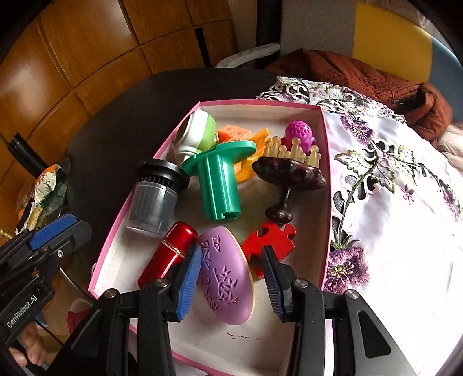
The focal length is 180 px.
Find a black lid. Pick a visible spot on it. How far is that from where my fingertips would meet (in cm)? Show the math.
Where the fingertips would meet: pixel (231, 251), depth ~ 12.9 cm
Black lid: pixel (159, 171), depth ~ 15.1 cm
Forward = object depth - fingertip depth = 15.1 - 12.9 = 2.2 cm
Right of the fingertips ~ -6.5 cm
Down from the fingertips ~ -6.4 cm
Total distance = sqrt(forward**2 + right**2 + down**2) = sqrt(2.2**2 + (-6.5)**2 + (-6.4)**2) = 9.4 cm
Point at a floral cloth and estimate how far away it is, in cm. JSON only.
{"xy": [380, 225], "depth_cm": 13.4}
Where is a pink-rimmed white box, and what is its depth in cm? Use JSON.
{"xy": [253, 347], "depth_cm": 10.3}
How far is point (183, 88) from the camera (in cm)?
37.4
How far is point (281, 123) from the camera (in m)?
0.22
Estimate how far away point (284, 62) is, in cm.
54.4
